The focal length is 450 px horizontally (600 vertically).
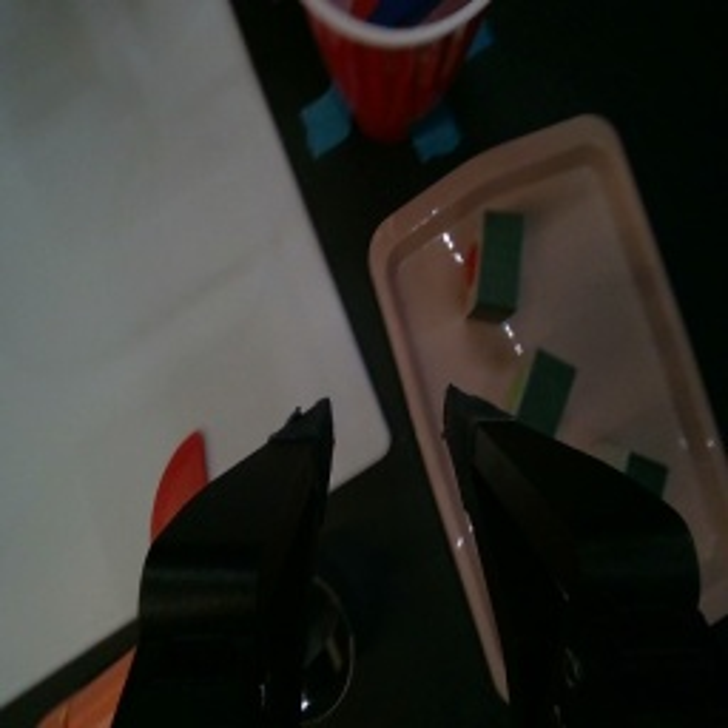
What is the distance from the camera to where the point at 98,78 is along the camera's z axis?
0.272 metres

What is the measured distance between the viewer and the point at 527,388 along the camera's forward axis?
0.216 metres

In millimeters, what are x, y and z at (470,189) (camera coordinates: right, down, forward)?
(58, -74, 249)

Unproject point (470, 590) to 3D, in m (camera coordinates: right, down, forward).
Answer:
(0.057, 0.093, 0.243)

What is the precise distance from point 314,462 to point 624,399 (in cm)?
20.7

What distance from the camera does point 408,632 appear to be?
248 mm

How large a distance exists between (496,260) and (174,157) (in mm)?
194

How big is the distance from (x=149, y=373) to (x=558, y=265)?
243mm

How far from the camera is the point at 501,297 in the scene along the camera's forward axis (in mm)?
216

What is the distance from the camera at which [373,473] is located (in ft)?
0.832

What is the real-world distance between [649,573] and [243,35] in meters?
0.292

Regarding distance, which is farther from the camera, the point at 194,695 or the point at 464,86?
the point at 464,86

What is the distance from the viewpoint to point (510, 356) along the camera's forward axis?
0.253 meters

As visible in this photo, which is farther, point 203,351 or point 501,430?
point 203,351

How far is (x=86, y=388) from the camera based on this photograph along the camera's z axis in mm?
262

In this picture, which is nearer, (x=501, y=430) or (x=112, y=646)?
(x=501, y=430)

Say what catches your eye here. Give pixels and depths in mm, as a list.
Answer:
- pink tray (601, 288): 253 mm

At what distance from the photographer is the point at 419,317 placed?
257 mm
